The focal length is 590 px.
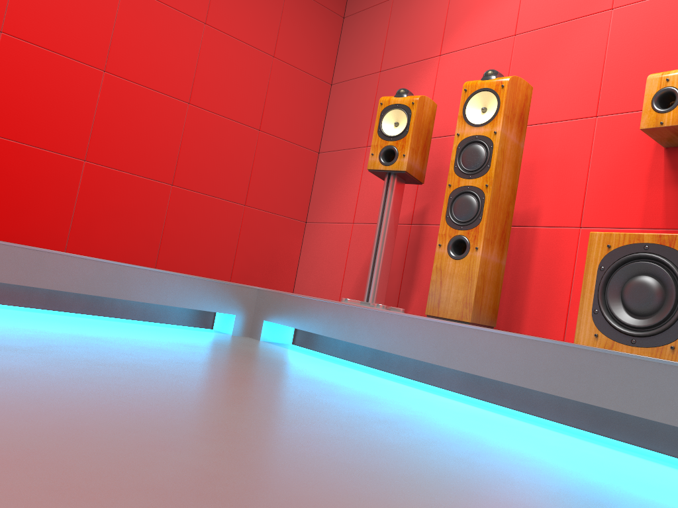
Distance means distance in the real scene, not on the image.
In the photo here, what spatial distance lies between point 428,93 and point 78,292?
7.12 ft

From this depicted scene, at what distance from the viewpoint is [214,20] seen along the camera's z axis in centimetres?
356

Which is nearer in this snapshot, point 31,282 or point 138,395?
point 138,395

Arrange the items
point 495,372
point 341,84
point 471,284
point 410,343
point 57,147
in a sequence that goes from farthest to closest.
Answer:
point 341,84
point 57,147
point 471,284
point 410,343
point 495,372

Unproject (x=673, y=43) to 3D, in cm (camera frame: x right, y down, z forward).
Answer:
(136, -86, 239)

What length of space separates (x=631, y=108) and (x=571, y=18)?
0.60 meters

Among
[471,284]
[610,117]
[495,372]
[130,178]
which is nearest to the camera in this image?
[495,372]

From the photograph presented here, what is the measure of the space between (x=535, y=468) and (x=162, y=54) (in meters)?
3.06

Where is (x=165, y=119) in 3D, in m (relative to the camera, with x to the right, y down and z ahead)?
(-1.00, -0.78, 3.40)

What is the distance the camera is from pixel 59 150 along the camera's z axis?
120 inches

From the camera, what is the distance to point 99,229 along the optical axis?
126 inches

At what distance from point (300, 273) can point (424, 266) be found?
3.65 ft

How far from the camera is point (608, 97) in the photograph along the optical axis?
2558 mm

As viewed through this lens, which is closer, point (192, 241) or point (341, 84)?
point (192, 241)

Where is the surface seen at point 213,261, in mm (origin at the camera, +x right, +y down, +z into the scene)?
(-778, 47, 3642)

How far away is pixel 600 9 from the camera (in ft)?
8.75

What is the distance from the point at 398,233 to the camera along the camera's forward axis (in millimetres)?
3373

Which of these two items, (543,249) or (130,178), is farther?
(130,178)

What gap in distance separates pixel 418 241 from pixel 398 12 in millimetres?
1551

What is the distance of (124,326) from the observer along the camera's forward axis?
239 cm

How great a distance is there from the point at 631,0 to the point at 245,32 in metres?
2.21

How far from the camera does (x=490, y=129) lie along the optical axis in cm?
233

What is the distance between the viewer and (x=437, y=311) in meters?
2.33
